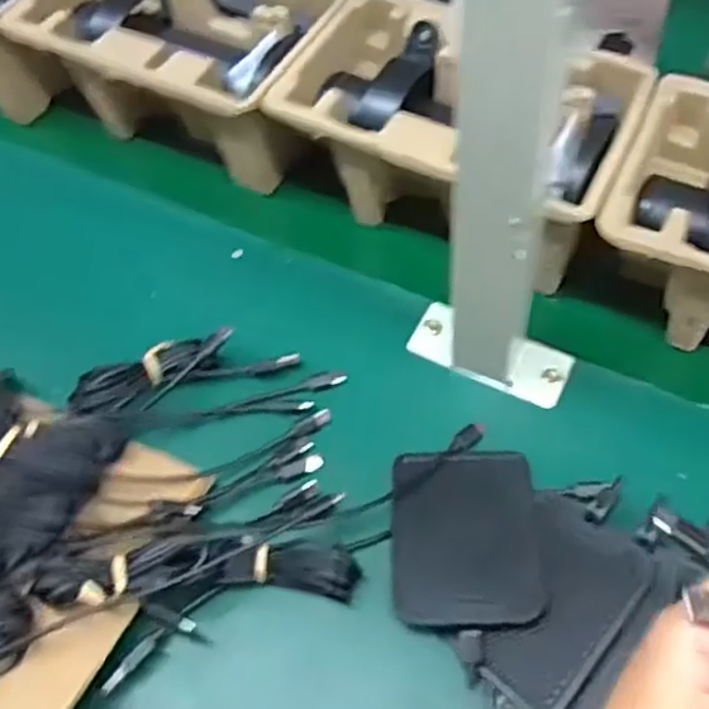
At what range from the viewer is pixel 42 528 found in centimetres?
44.5

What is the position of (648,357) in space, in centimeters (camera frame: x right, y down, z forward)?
(20.7, -0.1, 54.8)

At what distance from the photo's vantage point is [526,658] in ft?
1.366

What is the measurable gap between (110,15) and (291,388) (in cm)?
31.6

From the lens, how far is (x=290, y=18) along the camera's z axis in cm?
56.4

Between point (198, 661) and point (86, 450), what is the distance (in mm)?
131

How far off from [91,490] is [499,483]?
8.95 inches

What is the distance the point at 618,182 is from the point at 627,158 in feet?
0.064

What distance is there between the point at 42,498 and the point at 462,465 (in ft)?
0.756

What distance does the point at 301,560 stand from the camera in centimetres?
45.1

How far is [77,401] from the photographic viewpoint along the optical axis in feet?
1.607

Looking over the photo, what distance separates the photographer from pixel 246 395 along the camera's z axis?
51.2 centimetres

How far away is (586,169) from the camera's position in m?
0.459

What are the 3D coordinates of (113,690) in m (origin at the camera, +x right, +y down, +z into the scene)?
(-0.115, 0.158, 0.424)

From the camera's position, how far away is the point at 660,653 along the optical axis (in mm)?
318

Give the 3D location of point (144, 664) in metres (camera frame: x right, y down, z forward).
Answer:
(-0.103, 0.149, 0.433)

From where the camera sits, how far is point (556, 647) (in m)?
0.416
